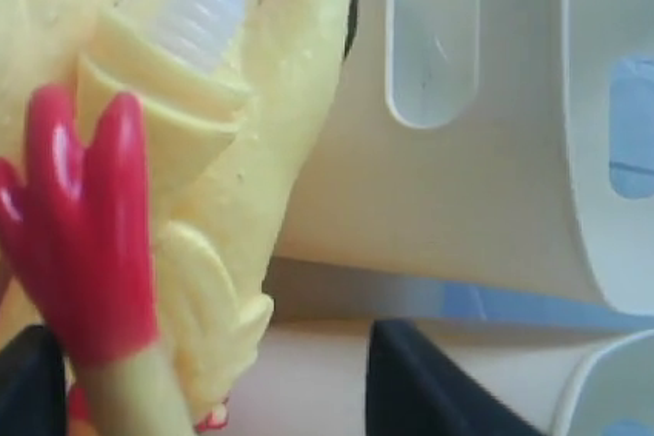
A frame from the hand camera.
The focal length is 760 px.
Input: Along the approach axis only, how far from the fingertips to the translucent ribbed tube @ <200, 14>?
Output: 56 millimetres
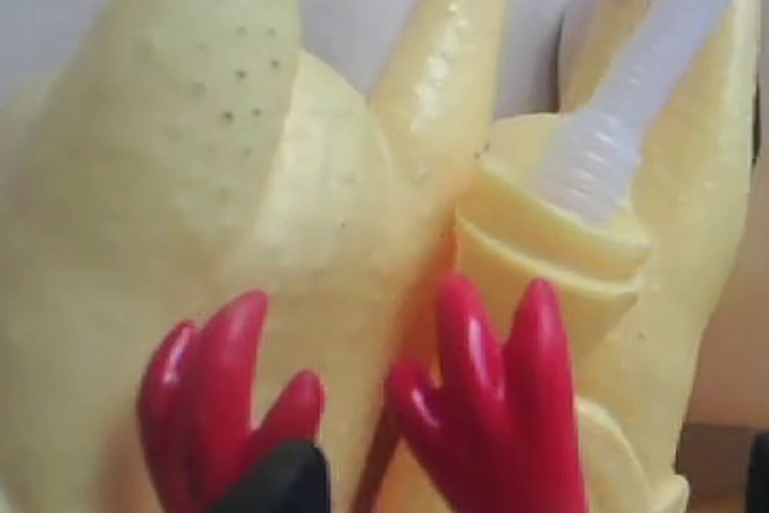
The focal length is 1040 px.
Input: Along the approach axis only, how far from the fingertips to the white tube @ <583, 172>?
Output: 79 millimetres
